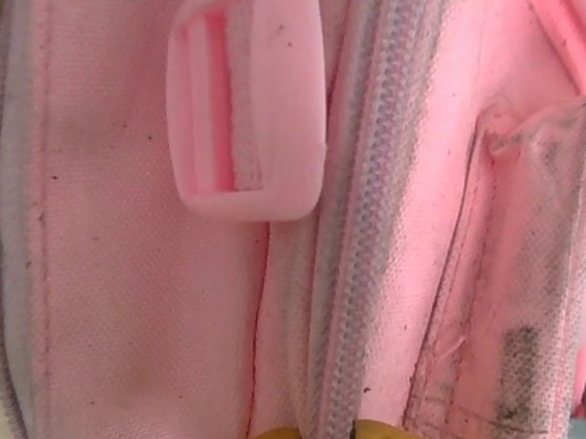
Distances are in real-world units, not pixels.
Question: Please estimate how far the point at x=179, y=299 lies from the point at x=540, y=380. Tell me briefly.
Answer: roughly 9.8 cm

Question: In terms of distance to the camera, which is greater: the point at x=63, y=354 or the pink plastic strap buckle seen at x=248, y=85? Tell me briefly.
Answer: That's the point at x=63, y=354.

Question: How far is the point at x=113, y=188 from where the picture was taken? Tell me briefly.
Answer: That's 10.7 cm.

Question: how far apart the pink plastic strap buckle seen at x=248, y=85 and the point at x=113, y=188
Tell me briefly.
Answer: The distance is about 4.1 cm.

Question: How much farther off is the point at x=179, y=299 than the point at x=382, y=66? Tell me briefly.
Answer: Looks like 4.5 cm.

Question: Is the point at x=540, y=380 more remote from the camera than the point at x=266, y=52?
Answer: yes

